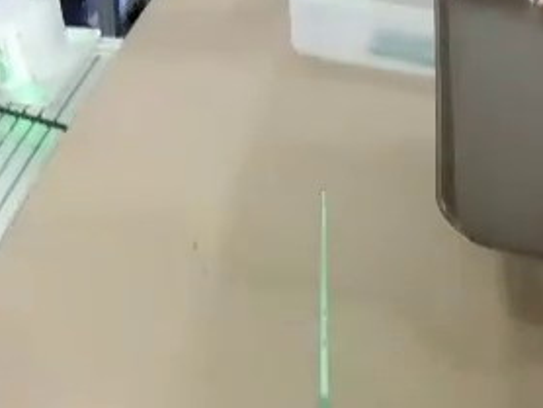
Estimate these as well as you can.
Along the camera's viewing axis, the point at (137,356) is 21.6 inches out.
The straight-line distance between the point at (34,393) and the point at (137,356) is 3.5 inches.
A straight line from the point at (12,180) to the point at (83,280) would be 14.4 inches long.
